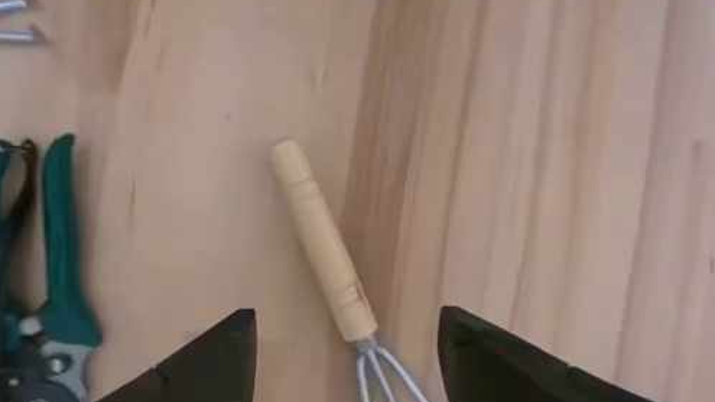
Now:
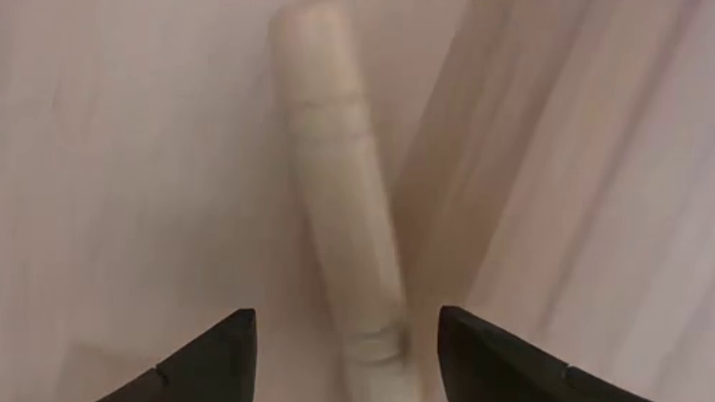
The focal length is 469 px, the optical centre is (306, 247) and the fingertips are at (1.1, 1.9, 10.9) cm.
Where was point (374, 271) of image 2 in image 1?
[336, 256]
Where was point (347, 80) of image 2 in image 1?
[304, 171]
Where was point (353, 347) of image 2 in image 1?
[333, 299]
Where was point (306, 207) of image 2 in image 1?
[296, 232]
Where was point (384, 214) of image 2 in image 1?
[335, 227]
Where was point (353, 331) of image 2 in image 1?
[331, 290]
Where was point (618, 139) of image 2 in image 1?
[451, 172]
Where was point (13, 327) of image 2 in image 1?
[155, 326]
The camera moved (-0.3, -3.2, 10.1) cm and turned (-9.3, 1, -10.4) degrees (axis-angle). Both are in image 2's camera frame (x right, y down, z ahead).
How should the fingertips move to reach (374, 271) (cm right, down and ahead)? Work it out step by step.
In image 1: (336, 256)
Lens distortion: small
With the camera's turn undone = (336, 256) rotated by (9.3, -1, 10.4) degrees = (333, 184)
Shift in y = 184 - 271 = -87 px
Pixels from centre = 184 - 247 = -63 px
Depth = (focal length * move down - pixels from centre * move ahead) / shift = (469 * (-3.2) - (-63) * 10.1) / (-87) = (-1500.8 - (-636.3)) / (-87) = -864.5 / (-87) = 9.9 cm
Right of the camera = (x - centre x) * depth / focal length = (374 - 306) * 9.9 / 469 = 1.4 cm
Down from the camera = (y - centre y) * depth / focal length = (271 - 247) * 9.9 / 469 = 0.5 cm
Offset = (right, down, depth) - fingertips = (1.4, 0.5, 9.9) - (1.1, 1.9, 10.9) = (0.3, -1.4, -1.0) cm
Would the fingertips close on that exact spot? maybe
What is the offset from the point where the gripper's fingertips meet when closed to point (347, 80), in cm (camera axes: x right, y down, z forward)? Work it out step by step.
In image 1: (304, 171)
Lens distortion: small, but the parallax is too slight for a reliable depth
Depth by eye ~ 9.9 cm
Right of the camera = (x - centre x) * depth / focal length = (347 - 306) * 9.9 / 469 = 0.9 cm
Down from the camera = (y - centre y) * depth / focal length = (80 - 247) * 9.9 / 469 = -3.5 cm
Offset = (right, down, depth) - fingertips = (0.9, -3.5, 9.9) - (1.1, 1.9, 10.9) = (-0.2, -5.4, -1.0) cm
Would the fingertips close on that exact spot? no
